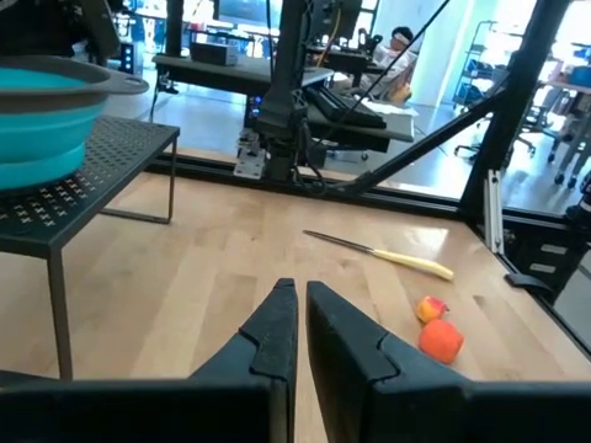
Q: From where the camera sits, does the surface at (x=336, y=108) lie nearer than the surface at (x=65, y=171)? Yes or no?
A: No
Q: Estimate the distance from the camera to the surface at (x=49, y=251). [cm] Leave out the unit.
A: 22.8
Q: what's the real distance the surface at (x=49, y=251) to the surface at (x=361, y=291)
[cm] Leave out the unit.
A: 35.8
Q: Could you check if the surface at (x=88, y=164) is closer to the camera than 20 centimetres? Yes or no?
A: No
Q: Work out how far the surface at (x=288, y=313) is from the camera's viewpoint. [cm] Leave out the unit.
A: 8.4
